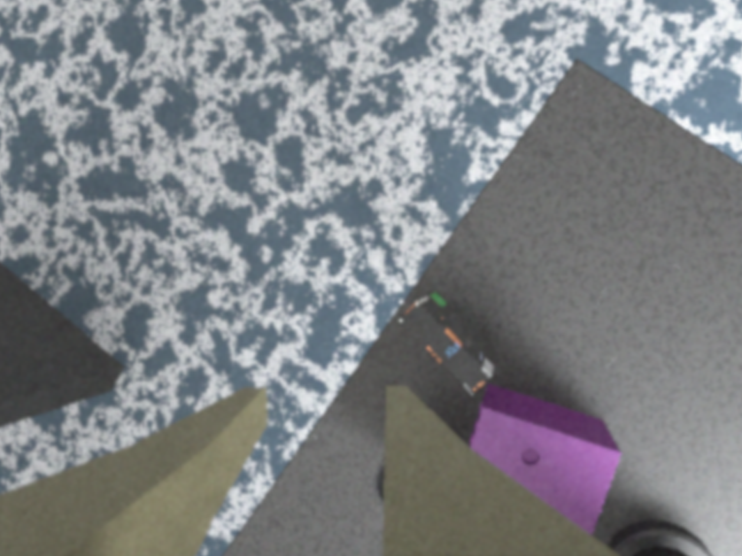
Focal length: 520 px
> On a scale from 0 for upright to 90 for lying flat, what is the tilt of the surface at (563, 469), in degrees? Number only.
90
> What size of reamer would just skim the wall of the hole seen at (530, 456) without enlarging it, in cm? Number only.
1.3
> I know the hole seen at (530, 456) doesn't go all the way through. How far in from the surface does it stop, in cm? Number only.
0.7
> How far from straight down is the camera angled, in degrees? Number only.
16
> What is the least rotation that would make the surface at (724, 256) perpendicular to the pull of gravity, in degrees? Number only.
0
